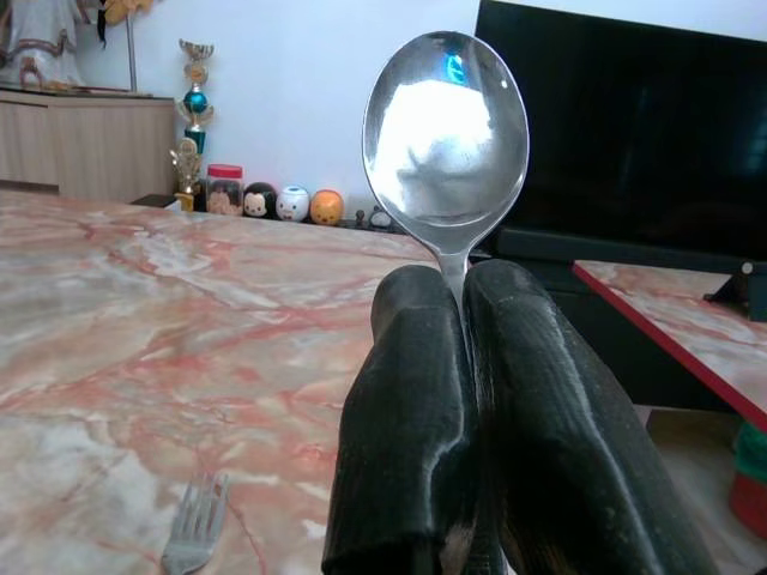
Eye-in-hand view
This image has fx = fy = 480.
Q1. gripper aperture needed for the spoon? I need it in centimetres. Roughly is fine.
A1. The spoon: about 4 cm.

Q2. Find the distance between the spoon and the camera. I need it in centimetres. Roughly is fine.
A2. The spoon sits about 11 cm away.

